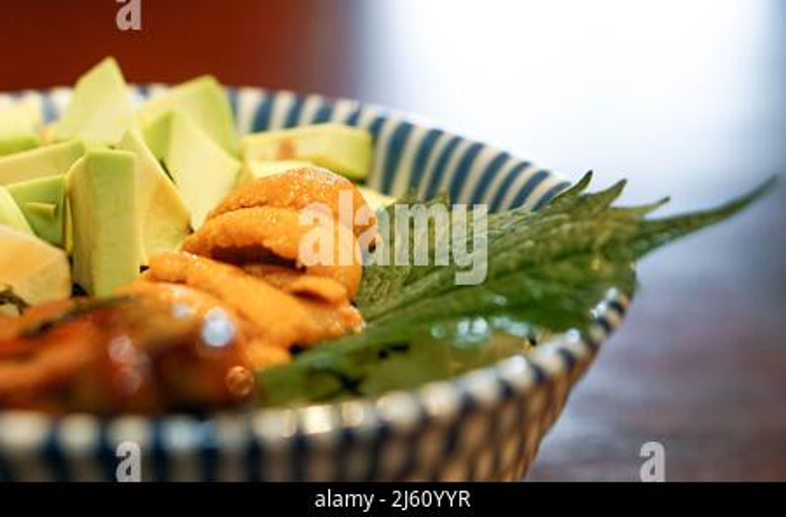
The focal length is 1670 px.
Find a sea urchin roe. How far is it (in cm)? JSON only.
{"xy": [257, 301], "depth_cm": 24.0}
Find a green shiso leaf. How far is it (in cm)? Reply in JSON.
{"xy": [493, 310], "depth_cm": 23.8}
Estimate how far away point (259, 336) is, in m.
0.236
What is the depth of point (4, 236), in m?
0.266
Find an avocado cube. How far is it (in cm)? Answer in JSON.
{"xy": [105, 220], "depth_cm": 27.0}
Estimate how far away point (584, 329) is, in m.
0.232
